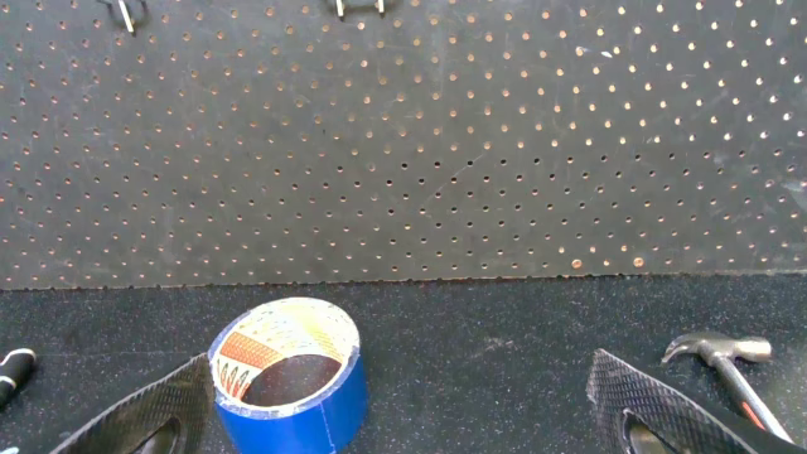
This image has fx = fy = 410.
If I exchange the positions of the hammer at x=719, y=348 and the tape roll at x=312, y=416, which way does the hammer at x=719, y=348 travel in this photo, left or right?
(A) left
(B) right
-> (A) left
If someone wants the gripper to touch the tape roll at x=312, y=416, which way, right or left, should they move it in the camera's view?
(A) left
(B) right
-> (A) left
